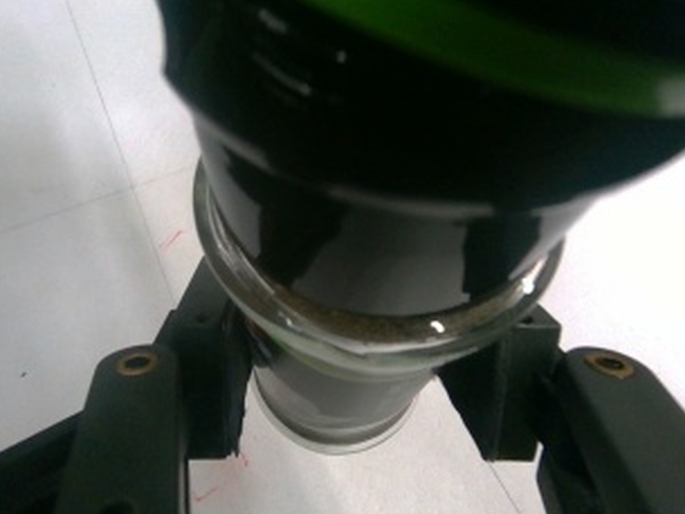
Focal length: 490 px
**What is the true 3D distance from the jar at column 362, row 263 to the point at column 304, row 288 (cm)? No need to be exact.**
1 centimetre.

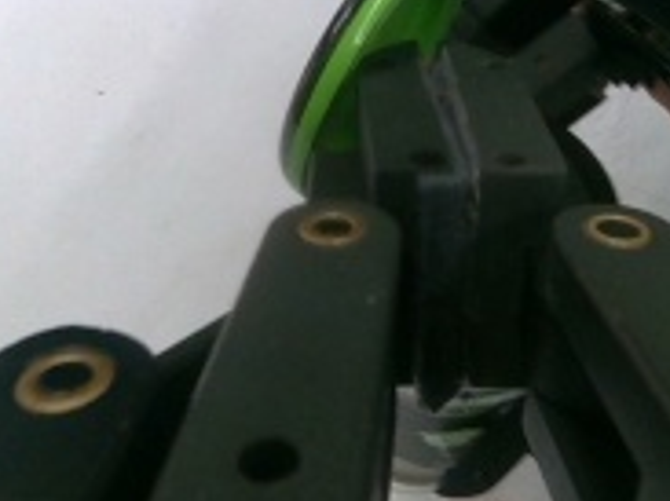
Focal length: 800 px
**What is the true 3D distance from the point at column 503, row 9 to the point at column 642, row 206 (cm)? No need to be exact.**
20 centimetres.

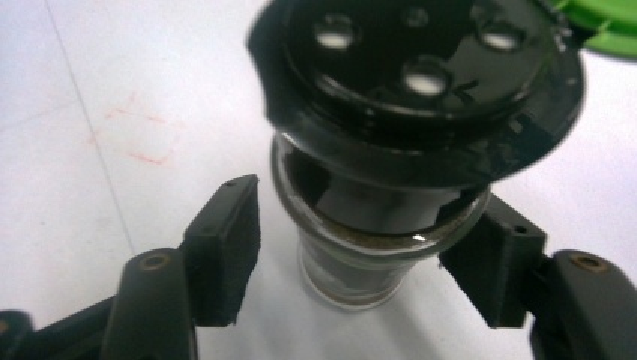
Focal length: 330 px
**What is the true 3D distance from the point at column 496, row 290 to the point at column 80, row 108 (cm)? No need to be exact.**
20 centimetres.

